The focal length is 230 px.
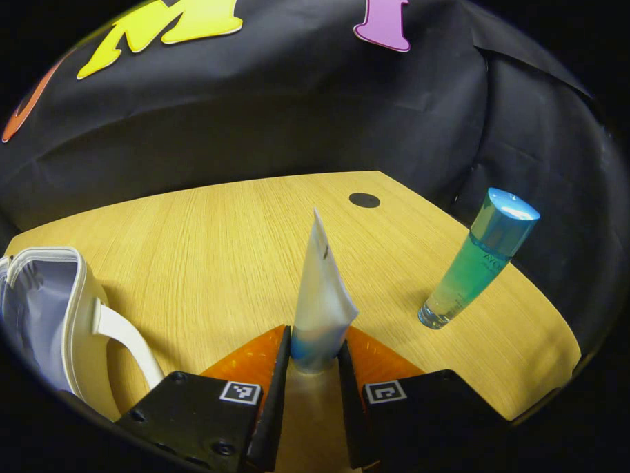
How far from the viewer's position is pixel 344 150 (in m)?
0.417

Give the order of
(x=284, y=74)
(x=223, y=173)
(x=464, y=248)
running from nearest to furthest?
(x=464, y=248) → (x=284, y=74) → (x=223, y=173)

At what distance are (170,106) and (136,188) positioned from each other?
0.181m

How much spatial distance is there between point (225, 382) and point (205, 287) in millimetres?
134

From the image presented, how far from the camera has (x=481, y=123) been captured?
41.5 centimetres

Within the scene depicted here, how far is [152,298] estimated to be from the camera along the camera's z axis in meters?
0.158

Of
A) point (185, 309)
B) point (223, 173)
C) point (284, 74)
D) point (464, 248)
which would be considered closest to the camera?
point (464, 248)

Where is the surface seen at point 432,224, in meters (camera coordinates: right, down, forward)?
(0.180, -0.020, 0.300)

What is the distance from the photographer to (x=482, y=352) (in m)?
0.129

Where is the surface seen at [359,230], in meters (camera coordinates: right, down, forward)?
(0.056, -0.008, 0.271)

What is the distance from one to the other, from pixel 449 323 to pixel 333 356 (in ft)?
0.412

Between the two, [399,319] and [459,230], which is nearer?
[399,319]

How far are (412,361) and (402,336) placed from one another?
0.088ft

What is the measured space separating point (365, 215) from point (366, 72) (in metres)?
0.333

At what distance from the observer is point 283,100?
0.306 meters

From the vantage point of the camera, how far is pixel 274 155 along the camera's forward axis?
0.375m

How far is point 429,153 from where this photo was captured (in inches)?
18.93

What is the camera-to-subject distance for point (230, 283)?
18.8cm

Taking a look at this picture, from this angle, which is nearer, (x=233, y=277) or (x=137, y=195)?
(x=233, y=277)

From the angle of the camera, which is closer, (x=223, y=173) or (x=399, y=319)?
(x=399, y=319)

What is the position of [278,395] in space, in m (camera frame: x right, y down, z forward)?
(-0.016, 0.075, 0.067)

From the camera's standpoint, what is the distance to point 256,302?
0.174 meters

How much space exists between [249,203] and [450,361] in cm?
32.7
